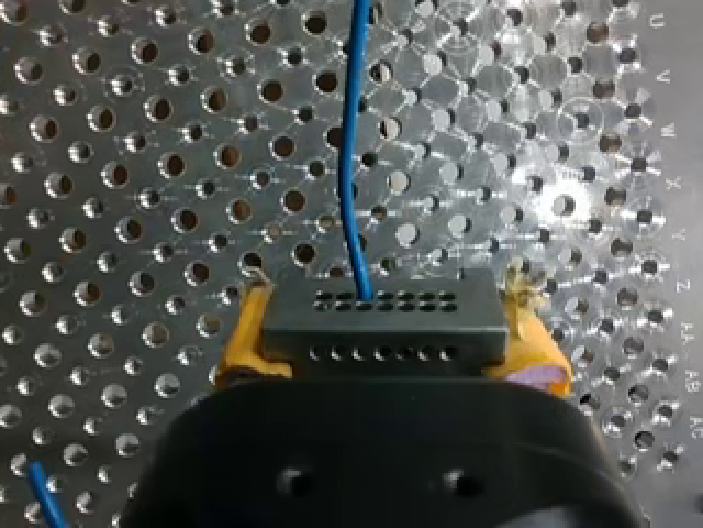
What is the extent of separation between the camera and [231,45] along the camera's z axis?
0.240 meters

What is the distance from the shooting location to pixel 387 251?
0.251m

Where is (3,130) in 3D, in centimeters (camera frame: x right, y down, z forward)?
(-12.3, -4.7, 24.4)

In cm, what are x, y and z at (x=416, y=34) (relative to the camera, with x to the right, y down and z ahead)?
(2.3, -8.2, 24.0)

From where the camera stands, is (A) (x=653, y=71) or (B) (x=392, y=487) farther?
(A) (x=653, y=71)

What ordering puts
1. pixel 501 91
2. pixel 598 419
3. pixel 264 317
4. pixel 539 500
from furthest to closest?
1. pixel 598 419
2. pixel 501 91
3. pixel 264 317
4. pixel 539 500

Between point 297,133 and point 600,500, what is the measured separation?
194mm

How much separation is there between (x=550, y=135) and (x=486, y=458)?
194 mm

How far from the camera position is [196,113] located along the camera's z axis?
0.797 ft

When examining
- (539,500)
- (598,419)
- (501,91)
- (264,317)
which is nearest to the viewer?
(539,500)

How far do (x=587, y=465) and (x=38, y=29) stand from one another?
237 millimetres

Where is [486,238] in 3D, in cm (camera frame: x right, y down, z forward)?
(5.2, -1.0, 25.2)

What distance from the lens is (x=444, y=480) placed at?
7.3 cm

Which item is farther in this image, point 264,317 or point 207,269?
point 207,269

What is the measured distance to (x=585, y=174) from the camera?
249 millimetres

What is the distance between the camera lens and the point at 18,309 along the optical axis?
9.95 inches

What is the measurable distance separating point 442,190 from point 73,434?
169 millimetres

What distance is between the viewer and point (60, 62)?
24.1cm

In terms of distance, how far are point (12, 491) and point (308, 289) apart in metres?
0.202

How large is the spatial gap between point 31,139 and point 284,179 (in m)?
0.090

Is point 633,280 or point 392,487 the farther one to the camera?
point 633,280

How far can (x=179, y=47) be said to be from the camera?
0.240 m

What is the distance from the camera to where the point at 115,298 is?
0.829ft
